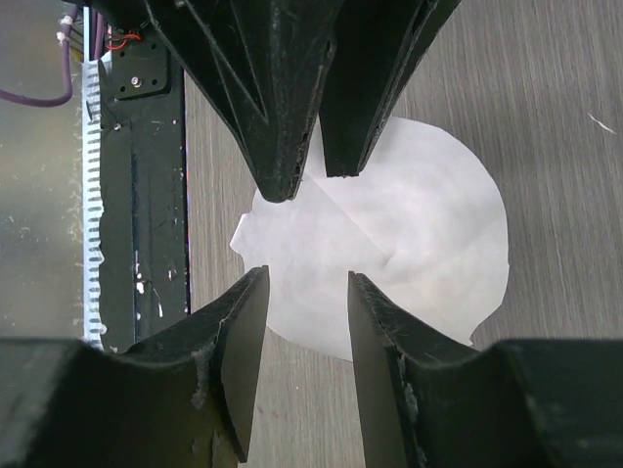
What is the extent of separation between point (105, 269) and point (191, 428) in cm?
40.0

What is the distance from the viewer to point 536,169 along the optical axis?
31.0cm

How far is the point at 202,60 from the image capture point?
125 mm

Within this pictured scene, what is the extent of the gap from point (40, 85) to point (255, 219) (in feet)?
1.464

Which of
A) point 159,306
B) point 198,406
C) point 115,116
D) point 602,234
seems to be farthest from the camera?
point 115,116

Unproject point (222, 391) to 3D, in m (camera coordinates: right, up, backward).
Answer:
(-0.018, -0.032, -0.079)

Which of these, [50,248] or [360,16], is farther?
[50,248]

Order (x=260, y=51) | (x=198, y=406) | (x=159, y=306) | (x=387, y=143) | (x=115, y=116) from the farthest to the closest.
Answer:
(x=115, y=116), (x=159, y=306), (x=387, y=143), (x=260, y=51), (x=198, y=406)

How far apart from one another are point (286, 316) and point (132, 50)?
38.7 centimetres

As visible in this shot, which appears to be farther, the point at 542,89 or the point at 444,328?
the point at 542,89

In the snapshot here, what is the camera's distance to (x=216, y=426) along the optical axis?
75 mm

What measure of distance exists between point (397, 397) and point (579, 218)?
30.9 centimetres

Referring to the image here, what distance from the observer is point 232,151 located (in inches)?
15.07

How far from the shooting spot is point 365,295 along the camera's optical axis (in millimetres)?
114

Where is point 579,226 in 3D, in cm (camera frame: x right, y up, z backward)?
(21.2, 0.6, -29.9)

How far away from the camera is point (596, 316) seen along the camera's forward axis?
0.291 m

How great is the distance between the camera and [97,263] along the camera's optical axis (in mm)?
414

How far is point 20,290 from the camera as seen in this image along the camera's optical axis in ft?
1.442

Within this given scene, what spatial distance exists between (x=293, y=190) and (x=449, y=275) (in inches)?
2.98

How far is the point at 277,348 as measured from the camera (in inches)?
14.03

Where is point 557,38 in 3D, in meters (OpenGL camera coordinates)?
(0.204, 0.161, -0.312)

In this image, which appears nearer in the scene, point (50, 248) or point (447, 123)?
point (447, 123)

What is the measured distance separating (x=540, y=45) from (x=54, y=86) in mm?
513
